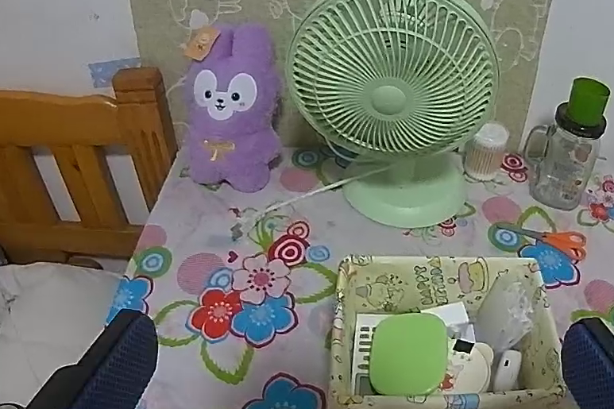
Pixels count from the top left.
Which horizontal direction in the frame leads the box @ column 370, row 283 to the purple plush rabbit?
Left.
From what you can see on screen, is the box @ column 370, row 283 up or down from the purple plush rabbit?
Down.
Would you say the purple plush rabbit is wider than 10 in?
No.
